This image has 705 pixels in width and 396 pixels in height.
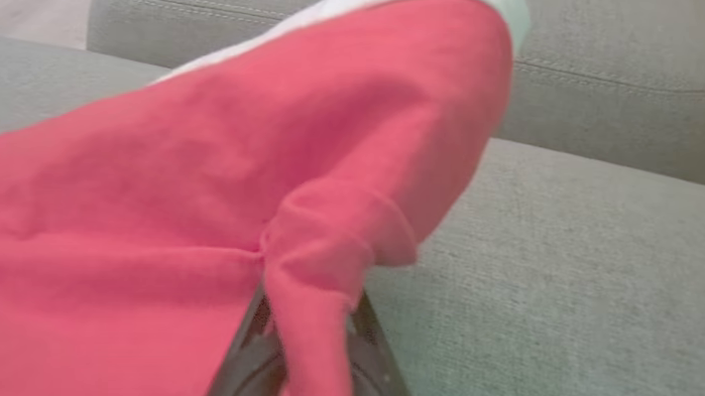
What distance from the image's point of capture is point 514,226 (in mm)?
203

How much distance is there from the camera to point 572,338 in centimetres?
16.4

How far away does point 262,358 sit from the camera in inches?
2.90

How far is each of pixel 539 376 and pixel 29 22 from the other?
1.17 metres

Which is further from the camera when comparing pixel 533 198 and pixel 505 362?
pixel 533 198

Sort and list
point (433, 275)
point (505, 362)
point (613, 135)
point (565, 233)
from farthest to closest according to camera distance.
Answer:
point (613, 135), point (565, 233), point (433, 275), point (505, 362)

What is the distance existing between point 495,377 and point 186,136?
11.3cm

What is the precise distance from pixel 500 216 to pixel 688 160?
26.5cm

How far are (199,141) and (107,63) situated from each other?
0.692 ft

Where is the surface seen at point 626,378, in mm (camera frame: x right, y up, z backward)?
(84, -55, -156)

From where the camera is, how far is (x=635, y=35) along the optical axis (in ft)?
1.26

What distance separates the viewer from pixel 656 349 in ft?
0.54

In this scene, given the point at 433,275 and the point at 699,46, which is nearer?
the point at 433,275

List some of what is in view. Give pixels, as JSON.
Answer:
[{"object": "garment", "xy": [110, 262]}]

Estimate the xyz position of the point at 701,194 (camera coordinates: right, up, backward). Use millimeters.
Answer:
(161, 1, -245)

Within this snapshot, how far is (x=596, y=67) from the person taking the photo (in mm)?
372

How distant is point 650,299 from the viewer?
0.18 meters

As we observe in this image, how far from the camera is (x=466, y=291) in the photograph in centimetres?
17.4
